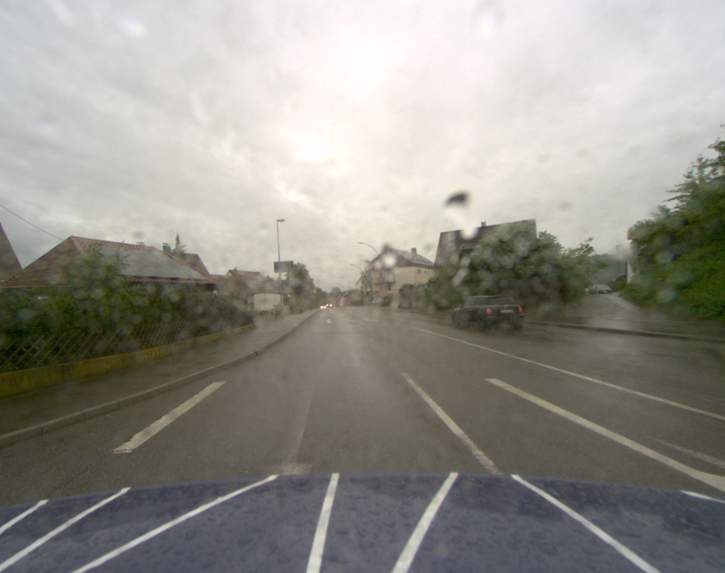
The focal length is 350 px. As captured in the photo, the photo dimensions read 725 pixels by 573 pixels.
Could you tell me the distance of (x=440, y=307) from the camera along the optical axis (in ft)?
98.2

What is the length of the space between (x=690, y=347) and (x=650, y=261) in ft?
66.9

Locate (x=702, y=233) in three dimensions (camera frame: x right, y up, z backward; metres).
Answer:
(19.89, 3.06, -22.37)

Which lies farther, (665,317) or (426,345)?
(665,317)

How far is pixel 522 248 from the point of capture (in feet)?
70.0

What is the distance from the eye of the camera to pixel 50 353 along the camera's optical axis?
20.5ft

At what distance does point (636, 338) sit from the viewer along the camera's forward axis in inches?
461

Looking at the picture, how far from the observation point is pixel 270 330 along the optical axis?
1669 centimetres

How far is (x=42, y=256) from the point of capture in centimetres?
1653

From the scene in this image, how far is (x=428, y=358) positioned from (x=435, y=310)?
22.1 m

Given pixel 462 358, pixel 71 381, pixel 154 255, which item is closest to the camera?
pixel 71 381

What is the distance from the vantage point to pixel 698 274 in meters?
15.9

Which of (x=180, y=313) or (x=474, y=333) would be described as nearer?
(x=180, y=313)

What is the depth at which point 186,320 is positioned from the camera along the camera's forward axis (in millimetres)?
10286

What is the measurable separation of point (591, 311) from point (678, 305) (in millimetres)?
4161

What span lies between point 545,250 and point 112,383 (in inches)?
836

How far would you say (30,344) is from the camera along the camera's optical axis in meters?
5.73

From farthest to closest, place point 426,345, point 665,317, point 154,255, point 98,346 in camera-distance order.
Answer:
point 154,255 > point 665,317 > point 426,345 > point 98,346

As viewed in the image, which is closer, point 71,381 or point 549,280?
point 71,381

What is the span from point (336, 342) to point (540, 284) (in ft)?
47.8

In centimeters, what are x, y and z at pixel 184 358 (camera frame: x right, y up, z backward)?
(-501, -202, -939)

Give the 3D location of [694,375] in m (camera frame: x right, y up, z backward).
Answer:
(6.24, -1.69, -7.09)

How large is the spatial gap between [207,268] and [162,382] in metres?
50.8
